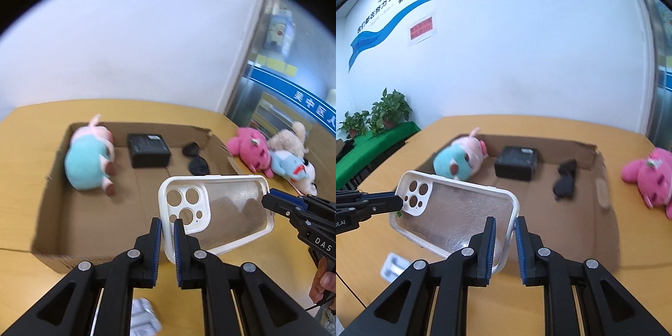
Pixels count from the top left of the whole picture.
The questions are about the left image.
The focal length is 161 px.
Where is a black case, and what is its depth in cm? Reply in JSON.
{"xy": [149, 149], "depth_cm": 39.4}
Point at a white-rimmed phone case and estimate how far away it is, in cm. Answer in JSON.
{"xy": [234, 208], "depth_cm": 16.0}
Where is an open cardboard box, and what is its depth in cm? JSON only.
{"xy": [120, 223], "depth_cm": 28.2}
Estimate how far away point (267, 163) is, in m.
0.511
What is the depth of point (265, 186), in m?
0.179
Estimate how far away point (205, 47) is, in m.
0.667
